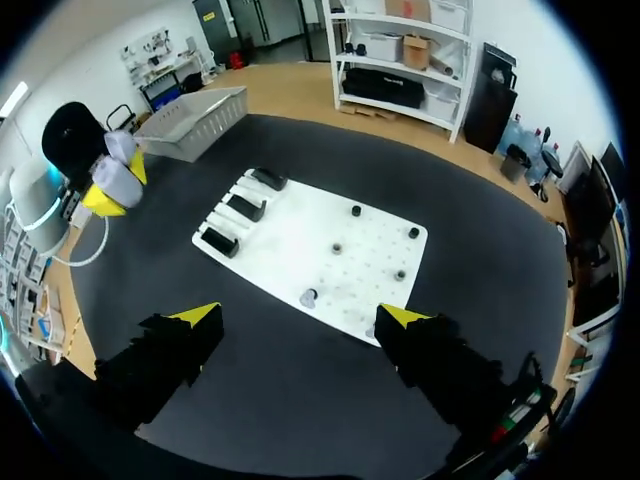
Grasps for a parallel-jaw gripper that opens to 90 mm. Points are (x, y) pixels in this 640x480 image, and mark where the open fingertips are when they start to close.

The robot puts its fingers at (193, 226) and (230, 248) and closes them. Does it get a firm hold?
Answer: No

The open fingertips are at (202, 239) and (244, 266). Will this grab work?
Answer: Yes

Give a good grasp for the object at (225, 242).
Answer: [[215, 260], [233, 234]]

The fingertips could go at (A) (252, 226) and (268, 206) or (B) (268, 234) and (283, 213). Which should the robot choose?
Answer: A

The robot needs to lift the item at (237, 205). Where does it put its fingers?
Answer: [[240, 224], [257, 201]]

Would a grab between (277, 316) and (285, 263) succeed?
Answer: No

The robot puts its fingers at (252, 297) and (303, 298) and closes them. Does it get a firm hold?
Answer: No

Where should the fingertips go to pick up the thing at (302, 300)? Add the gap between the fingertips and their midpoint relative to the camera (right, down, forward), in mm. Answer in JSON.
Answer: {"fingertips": [[292, 303], [325, 302]], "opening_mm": 35, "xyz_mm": [3, 73, 214]}

